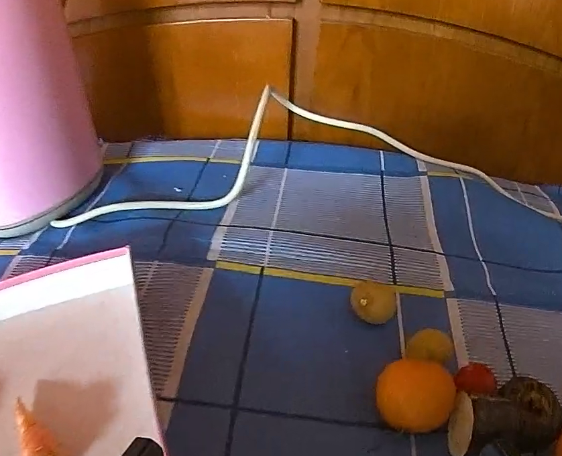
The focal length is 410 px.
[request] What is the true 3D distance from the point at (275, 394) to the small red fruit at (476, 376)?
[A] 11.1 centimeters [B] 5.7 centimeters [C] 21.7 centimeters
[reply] [A]
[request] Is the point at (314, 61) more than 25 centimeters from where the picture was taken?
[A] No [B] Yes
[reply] [B]
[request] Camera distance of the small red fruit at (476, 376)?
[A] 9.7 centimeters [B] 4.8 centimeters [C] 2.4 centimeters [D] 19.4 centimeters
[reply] [D]
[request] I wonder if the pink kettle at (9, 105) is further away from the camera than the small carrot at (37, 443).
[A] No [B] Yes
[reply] [B]
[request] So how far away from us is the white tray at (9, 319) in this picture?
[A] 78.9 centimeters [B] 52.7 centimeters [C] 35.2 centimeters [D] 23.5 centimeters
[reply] [D]
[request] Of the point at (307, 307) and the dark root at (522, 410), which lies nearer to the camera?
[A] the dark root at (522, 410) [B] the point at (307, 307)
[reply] [A]
